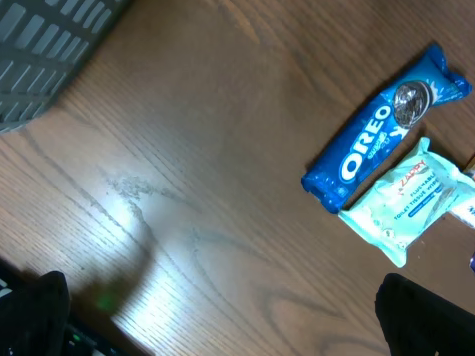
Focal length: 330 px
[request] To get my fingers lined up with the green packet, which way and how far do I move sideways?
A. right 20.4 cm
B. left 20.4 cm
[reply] A
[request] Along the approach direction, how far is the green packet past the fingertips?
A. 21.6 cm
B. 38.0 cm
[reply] A
